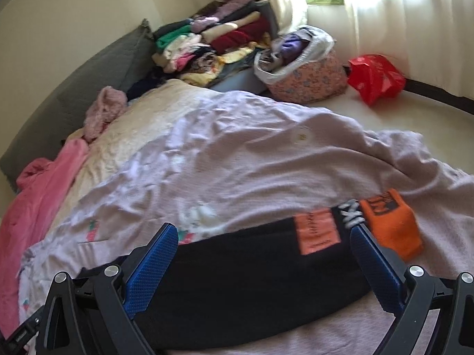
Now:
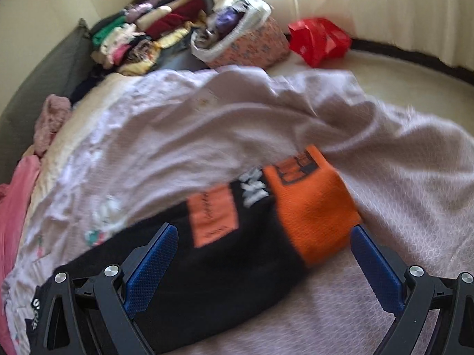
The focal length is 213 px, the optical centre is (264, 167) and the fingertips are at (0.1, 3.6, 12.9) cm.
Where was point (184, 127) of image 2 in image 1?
[284, 155]
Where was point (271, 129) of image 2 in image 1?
[363, 171]
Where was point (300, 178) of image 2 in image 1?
[386, 211]
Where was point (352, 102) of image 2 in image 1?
[423, 160]
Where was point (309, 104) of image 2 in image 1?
[393, 157]
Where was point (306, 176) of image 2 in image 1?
[390, 210]
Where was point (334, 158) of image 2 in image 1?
[406, 199]
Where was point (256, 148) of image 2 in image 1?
[351, 185]
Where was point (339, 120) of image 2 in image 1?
[413, 173]
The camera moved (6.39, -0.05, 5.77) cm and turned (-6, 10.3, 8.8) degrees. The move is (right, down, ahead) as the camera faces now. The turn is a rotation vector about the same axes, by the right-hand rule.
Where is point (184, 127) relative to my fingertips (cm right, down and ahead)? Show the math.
In image 1: (284, 155)
Lens distortion: too large to triangulate
Depth by eye ≈ 23.1 cm
Right of the camera ≈ -9.3 cm
Down from the camera ≈ -4.7 cm
From the fingertips = (right, down, depth) - fingertips = (-9.3, -4.7, 23.1) - (0.1, 3.6, 12.9) = (-9.4, -8.3, 10.2) cm
Would closing now pinch that exact spot? no
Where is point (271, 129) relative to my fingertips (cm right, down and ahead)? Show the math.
In image 1: (363, 171)
Lens distortion: too large to triangulate
Depth by eye ≈ 18.3 cm
Right of the camera = (x - centre x) · depth / focal length = (271 - 264) · 18.3 / 213 = 0.6 cm
Down from the camera = (y - centre y) · depth / focal length = (129 - 167) · 18.3 / 213 = -3.3 cm
From the fingertips = (right, down, depth) - fingertips = (0.6, -3.3, 18.3) - (0.1, 3.6, 12.9) = (0.5, -6.9, 5.4) cm
Would closing now pinch that exact spot? no
